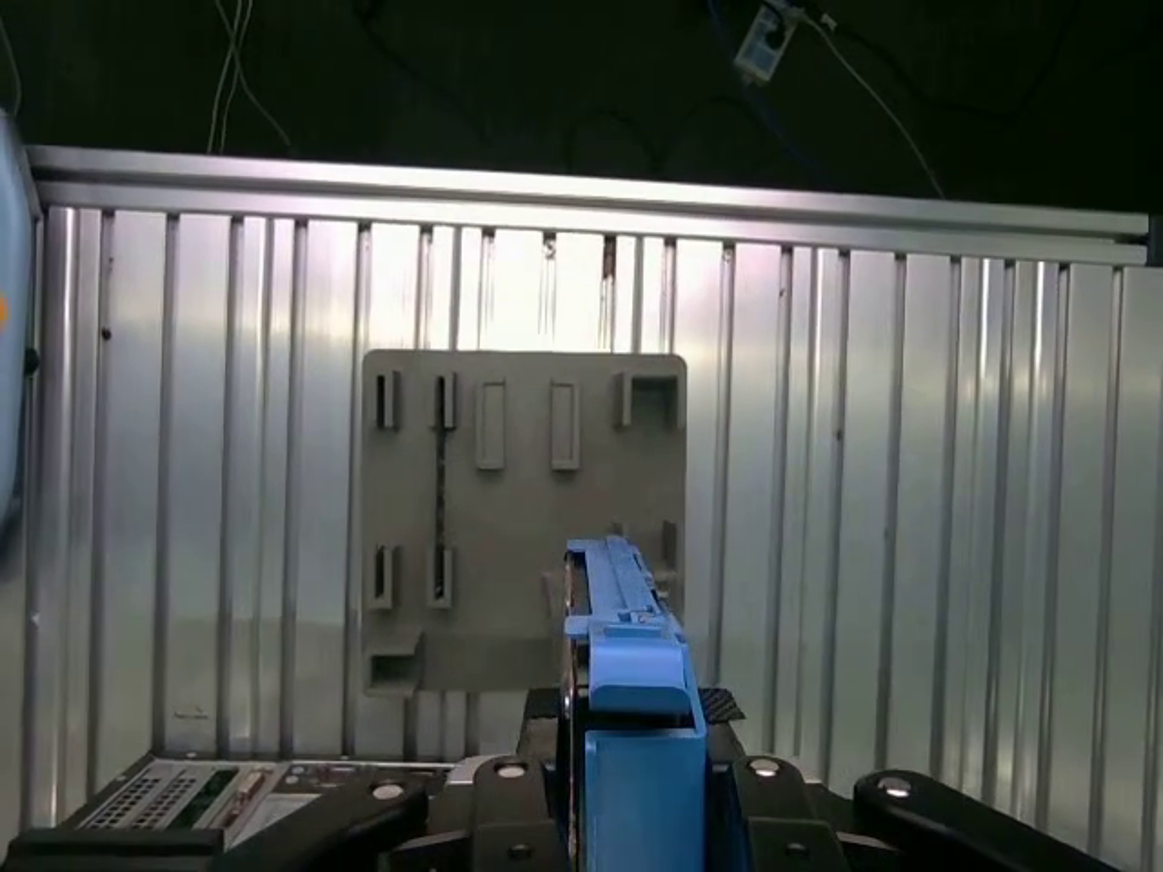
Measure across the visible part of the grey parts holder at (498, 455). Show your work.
Actual span ≈ 21.6 cm
Opposite edges: (524, 353), (524, 687)
Apparent span = 687 - 353 = 334 px
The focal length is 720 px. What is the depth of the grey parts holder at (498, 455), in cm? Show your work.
Depth = focal length * actual span / apparent span = 720 * 21.6 / 334 = 46.6 cm
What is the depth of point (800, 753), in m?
0.49
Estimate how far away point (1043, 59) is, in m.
1.38
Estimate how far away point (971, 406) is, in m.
0.50
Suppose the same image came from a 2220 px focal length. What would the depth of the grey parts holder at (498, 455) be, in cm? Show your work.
Depth = focal length * actual span / apparent span = 2220 * 21.6 / 334 = 143.6 cm
